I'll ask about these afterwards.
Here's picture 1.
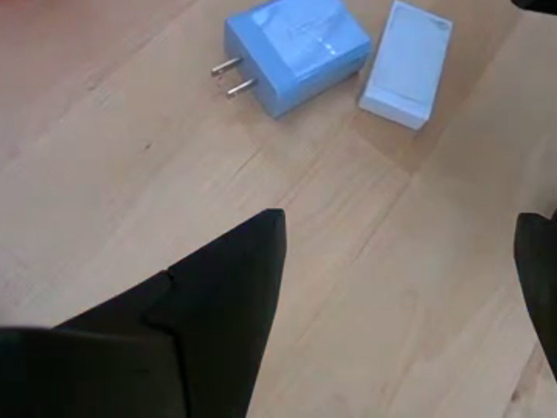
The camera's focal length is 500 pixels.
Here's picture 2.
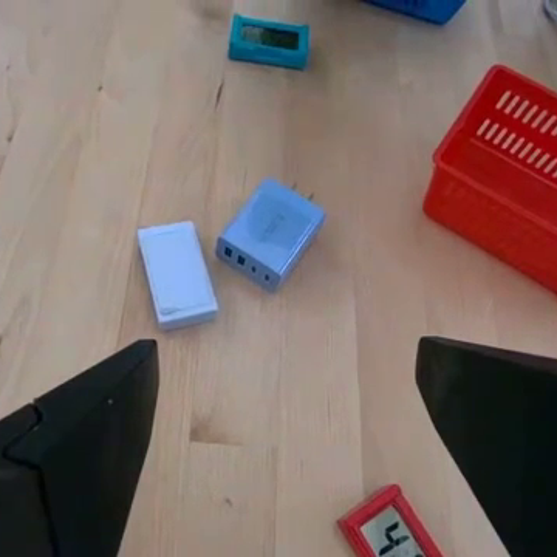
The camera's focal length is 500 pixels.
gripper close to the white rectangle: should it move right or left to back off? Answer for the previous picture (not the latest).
Left
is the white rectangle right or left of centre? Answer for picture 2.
Left
